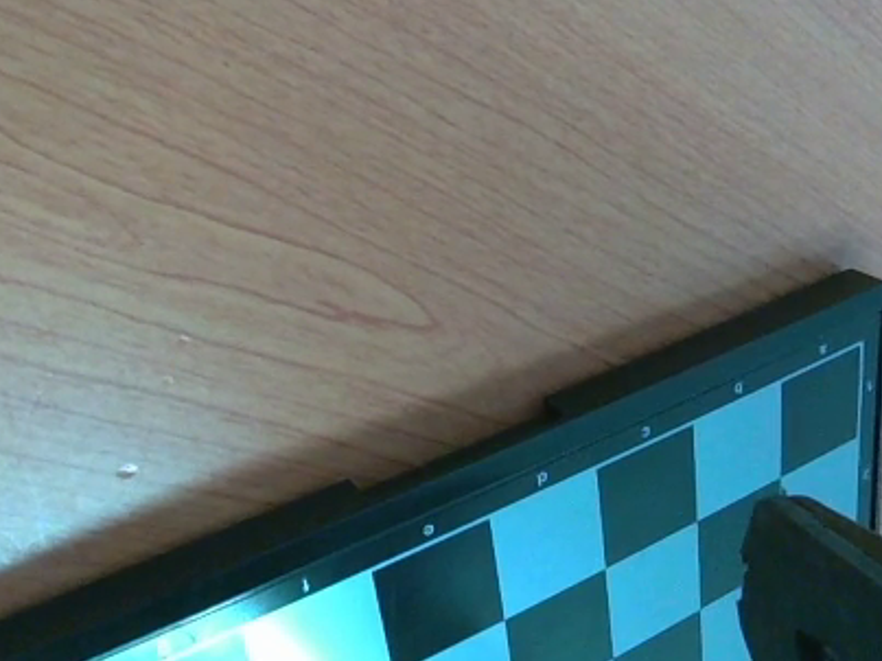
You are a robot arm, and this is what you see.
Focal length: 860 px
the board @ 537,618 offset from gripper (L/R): Right 4.9cm
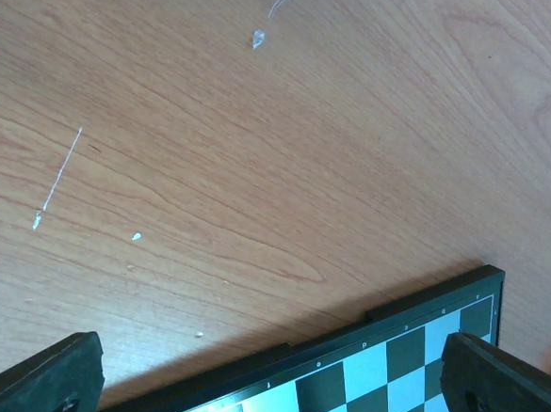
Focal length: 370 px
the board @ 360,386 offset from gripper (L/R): Right 5.5cm
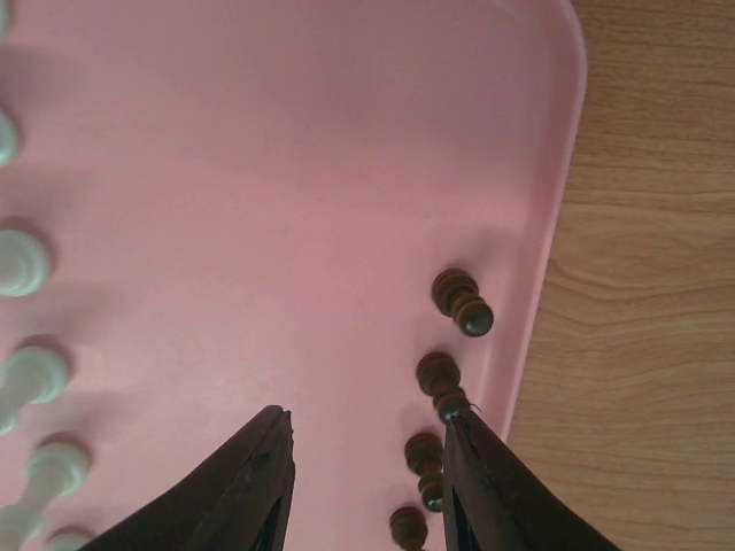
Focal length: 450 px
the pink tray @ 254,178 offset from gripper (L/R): Left 3.6cm
